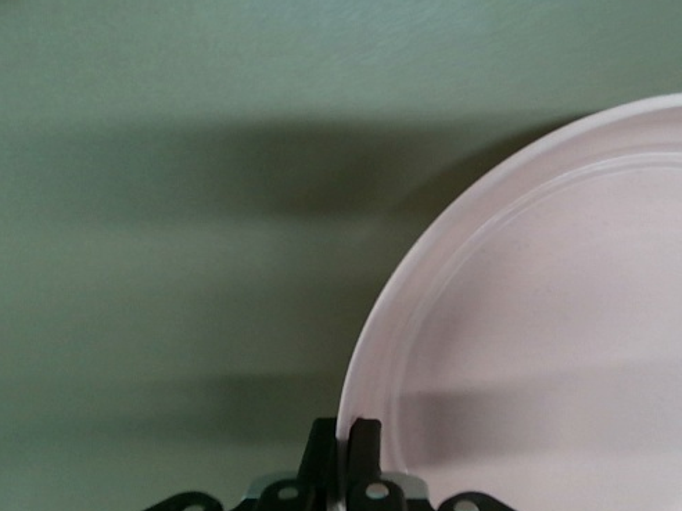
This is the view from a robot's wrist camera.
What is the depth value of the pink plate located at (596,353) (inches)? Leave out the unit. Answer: 6.6
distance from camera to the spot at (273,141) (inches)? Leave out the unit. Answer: 6.1
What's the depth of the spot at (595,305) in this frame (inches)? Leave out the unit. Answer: 6.4
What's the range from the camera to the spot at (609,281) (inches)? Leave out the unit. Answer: 6.3
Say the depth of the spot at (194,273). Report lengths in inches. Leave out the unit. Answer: 6.6
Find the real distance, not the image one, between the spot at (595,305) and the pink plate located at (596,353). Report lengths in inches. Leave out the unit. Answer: 0.7
